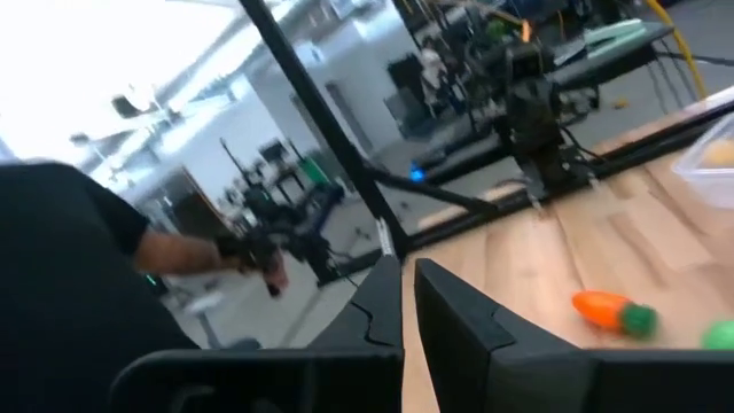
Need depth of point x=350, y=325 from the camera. 6.5 cm
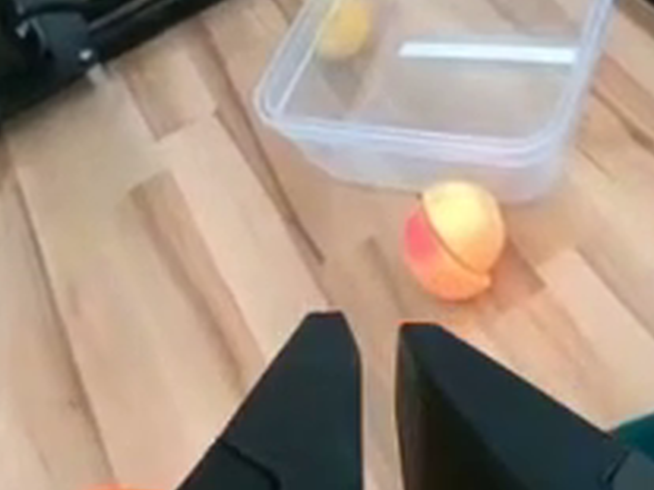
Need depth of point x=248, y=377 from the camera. 52.6 cm
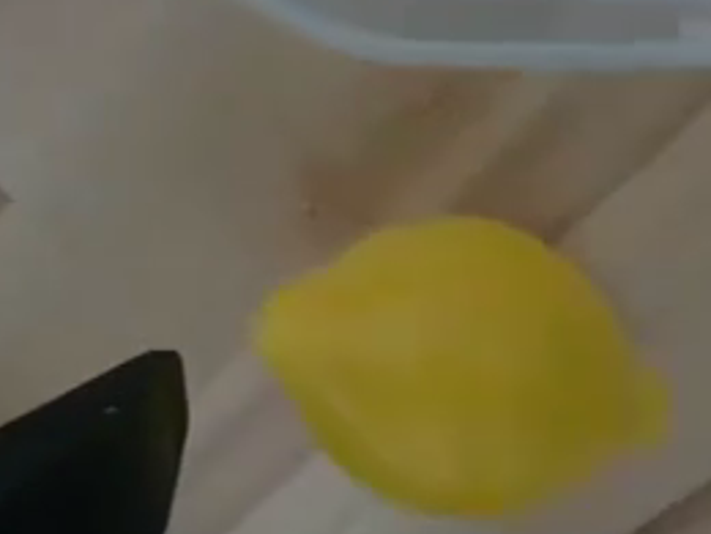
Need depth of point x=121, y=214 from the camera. 15.4 cm
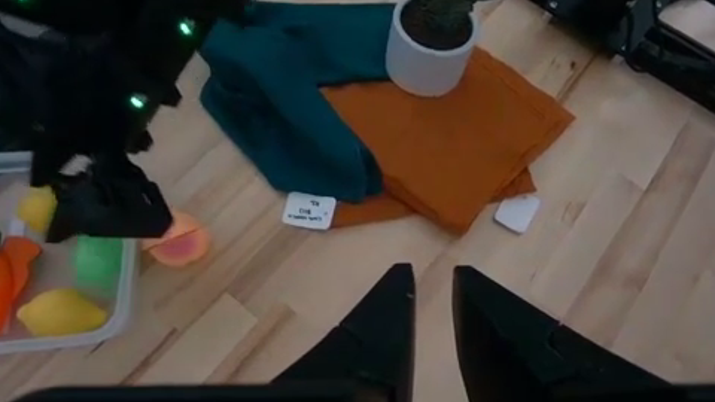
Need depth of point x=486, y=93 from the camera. 57.3 cm
